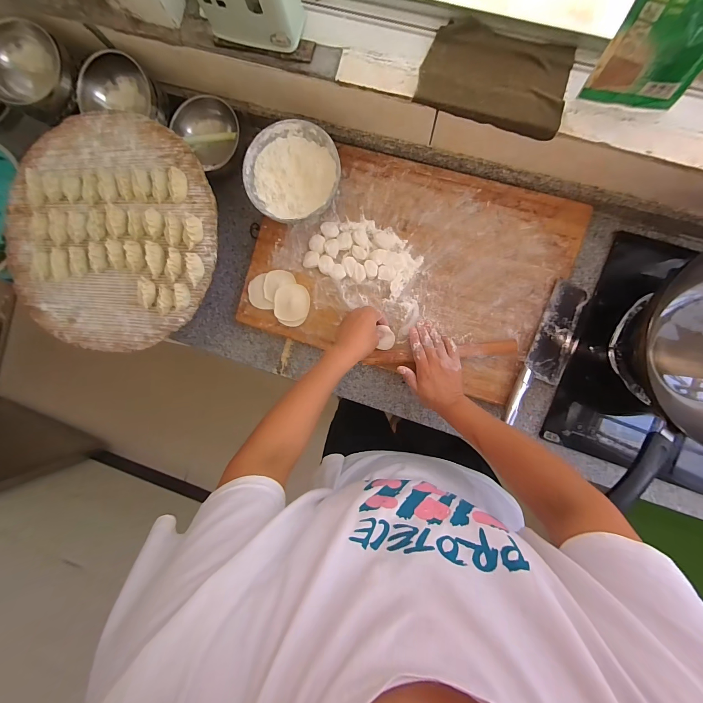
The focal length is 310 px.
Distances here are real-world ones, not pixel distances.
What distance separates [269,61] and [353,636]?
27.74 inches

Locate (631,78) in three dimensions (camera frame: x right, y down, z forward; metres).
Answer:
(0.360, -0.351, 0.403)

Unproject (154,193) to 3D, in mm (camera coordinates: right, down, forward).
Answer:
(-334, -268, 531)

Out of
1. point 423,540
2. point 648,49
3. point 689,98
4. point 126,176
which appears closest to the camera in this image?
point 423,540

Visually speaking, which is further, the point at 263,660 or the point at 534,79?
the point at 534,79

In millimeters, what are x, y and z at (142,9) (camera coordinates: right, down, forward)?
(-318, -520, 477)

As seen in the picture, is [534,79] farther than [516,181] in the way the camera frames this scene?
No

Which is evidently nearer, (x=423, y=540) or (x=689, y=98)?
(x=423, y=540)

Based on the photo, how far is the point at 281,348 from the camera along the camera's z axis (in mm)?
666

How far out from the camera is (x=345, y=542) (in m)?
0.287

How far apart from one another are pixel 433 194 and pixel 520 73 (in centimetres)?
19.5

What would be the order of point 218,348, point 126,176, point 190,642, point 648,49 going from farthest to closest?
point 218,348 → point 126,176 → point 648,49 → point 190,642

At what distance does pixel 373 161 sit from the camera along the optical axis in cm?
59.7

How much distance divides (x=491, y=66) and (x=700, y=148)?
30.9cm

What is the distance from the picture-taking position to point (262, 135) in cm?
55.3

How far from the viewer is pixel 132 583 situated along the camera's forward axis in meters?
0.256

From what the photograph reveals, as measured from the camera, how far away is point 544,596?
241 mm

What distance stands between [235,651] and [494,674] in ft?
0.522

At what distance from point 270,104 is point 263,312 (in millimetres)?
393

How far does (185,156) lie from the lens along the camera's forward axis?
21.12 inches

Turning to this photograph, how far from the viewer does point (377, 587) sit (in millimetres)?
246

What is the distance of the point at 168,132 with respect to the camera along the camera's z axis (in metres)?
0.538

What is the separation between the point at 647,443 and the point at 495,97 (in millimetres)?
543
